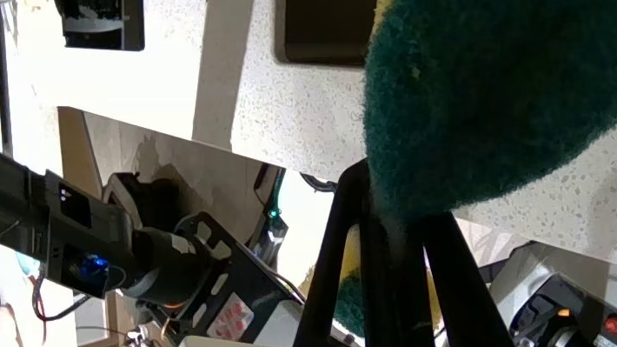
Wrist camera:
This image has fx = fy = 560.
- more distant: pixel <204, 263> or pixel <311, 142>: Pixel <204, 263>
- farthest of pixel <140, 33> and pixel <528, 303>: Pixel <528, 303>
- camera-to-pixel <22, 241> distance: 532mm
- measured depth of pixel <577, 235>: 336mm
